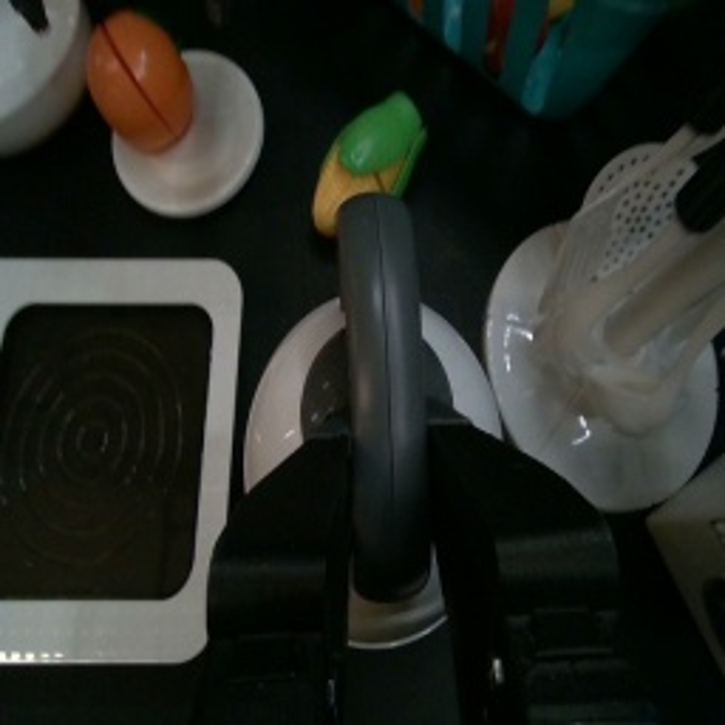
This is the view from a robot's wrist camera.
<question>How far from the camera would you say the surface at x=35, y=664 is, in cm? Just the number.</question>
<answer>22.2</answer>
